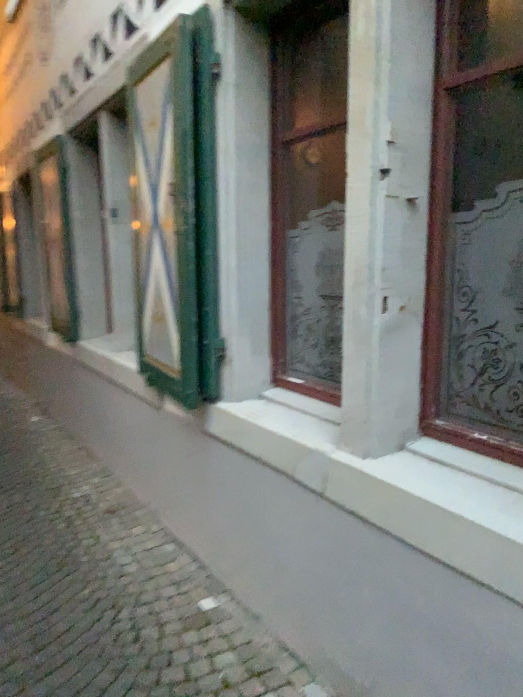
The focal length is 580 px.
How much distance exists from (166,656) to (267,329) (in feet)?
4.16

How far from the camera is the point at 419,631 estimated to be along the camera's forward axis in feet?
4.74

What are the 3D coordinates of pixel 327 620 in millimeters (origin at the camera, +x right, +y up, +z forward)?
(206, -867, 1787)

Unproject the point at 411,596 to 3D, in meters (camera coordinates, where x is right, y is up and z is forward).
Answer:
(0.38, -0.65, 1.46)

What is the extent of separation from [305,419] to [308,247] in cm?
64

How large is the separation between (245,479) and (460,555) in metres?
1.00

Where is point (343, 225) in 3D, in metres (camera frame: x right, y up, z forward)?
(0.23, 0.32, 1.62)

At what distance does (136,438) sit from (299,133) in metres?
1.84

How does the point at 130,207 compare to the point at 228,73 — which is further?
the point at 130,207

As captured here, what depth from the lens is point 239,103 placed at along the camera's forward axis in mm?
2213

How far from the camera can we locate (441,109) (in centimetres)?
160

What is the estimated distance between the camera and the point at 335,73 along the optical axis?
2326 mm

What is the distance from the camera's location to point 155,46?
234cm

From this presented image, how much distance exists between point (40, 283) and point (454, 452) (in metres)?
3.89

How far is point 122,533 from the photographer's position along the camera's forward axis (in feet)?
9.80

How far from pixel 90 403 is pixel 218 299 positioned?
6.88ft

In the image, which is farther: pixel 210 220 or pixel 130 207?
pixel 130 207

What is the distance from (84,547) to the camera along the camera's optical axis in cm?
288

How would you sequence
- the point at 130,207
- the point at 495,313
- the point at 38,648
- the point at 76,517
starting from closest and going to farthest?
1. the point at 495,313
2. the point at 38,648
3. the point at 130,207
4. the point at 76,517

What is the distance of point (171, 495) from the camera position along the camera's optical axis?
281 cm

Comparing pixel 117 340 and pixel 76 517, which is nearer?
pixel 76 517

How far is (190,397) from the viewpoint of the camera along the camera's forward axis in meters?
2.36

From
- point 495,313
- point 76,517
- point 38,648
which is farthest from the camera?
point 76,517
